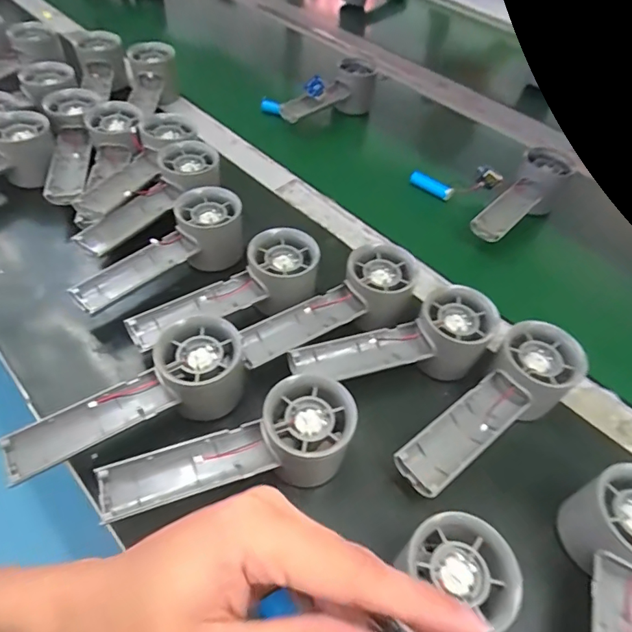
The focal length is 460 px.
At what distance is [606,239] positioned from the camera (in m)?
0.547

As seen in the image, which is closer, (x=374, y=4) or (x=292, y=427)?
(x=292, y=427)

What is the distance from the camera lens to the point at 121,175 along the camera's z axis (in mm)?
451

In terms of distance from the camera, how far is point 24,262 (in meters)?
0.423

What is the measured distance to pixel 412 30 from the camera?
1076 millimetres

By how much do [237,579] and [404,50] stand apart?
1.223 m

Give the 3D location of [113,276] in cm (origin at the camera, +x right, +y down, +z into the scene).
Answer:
(-16.8, -3.3, 38.3)

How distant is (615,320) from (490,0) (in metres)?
0.970

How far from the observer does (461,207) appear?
543mm

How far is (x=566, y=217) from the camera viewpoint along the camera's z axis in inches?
21.24

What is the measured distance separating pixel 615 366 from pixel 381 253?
0.369 meters

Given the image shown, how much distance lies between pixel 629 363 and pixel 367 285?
15.45 inches

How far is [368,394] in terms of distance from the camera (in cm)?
37.6

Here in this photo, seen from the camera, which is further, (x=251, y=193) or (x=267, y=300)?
(x=251, y=193)

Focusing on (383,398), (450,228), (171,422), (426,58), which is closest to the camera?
(171,422)

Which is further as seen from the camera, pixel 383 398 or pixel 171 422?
pixel 383 398

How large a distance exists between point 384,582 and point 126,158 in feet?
1.508

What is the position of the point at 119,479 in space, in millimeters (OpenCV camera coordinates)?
(-121, 101, 283)

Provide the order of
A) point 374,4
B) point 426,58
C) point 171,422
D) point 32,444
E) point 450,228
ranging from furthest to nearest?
point 426,58 > point 374,4 > point 450,228 > point 171,422 > point 32,444

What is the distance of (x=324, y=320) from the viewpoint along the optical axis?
0.376 metres

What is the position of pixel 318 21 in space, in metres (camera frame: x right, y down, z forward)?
(0.007, -0.860, 1.345)

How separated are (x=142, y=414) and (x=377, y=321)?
18.9 cm

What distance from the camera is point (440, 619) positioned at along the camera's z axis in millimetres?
148
